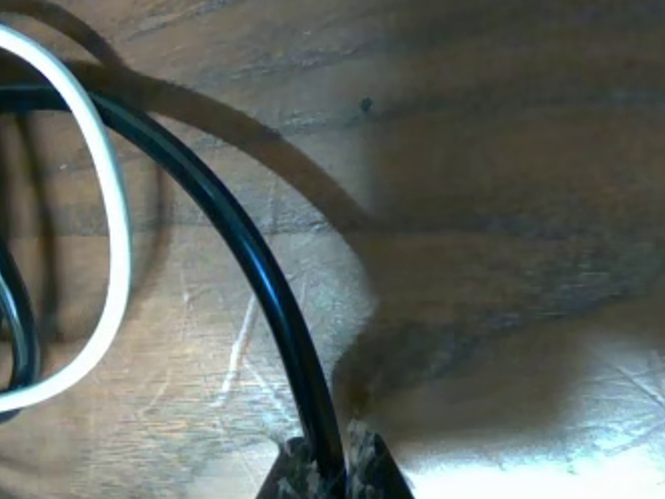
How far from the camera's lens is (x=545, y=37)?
76 millimetres

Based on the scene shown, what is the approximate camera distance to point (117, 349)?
111 millimetres

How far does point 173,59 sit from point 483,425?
0.068 metres

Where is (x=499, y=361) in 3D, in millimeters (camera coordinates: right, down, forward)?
(23, 16, 90)

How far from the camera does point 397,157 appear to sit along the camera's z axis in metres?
0.086

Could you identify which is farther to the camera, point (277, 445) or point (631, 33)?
point (277, 445)

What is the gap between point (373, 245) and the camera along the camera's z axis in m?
0.091

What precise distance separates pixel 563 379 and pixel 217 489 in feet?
0.207

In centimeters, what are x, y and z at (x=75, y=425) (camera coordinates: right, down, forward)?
(-4.8, 3.3, 11.9)

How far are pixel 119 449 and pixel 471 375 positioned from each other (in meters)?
0.067

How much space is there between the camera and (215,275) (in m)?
0.100

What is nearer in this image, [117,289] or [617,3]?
[617,3]

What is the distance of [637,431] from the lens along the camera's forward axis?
8.7cm

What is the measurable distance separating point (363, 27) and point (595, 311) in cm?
4.7

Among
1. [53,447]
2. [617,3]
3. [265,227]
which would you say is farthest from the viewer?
[53,447]

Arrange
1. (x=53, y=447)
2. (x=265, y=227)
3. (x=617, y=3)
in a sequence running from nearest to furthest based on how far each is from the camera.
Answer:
(x=617, y=3), (x=265, y=227), (x=53, y=447)

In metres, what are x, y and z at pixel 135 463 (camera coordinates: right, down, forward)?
(-0.036, 0.040, 0.118)

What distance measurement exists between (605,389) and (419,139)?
42 millimetres

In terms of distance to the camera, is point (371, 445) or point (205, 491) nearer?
point (371, 445)

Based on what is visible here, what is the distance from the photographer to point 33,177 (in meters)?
0.105

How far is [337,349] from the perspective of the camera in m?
0.097

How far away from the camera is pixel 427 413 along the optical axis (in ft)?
0.315

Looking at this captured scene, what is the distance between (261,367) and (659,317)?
57mm
